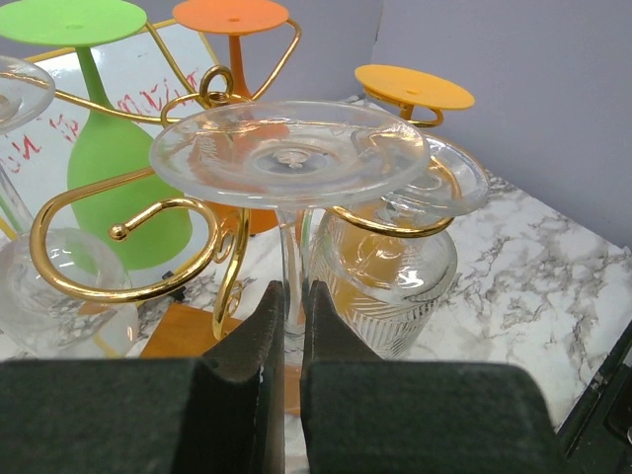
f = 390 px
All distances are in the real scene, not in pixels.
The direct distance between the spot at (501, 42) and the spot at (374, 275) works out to seven hundred forty-six millimetres.
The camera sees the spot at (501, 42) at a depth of seven hundred eighteen millimetres.
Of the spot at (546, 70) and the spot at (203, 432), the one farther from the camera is the spot at (546, 70).
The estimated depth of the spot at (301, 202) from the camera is eighty-eight millimetres.
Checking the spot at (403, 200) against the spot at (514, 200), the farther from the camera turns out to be the spot at (514, 200).
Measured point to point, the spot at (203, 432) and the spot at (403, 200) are one hundred twelve millimetres apart.
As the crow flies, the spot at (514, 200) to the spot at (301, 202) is seven hundred fifty-four millimetres.
